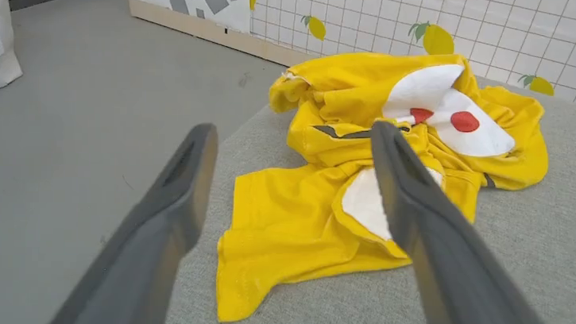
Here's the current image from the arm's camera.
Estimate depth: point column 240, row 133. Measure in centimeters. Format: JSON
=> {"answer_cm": 39.7}
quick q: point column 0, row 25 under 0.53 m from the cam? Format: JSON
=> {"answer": false}
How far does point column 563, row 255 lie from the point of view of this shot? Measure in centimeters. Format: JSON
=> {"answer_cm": 27.9}
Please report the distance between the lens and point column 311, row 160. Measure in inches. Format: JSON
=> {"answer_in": 12.6}
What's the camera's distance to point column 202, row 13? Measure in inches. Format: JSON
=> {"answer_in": 51.0}
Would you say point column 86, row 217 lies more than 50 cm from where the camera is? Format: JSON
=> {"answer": true}
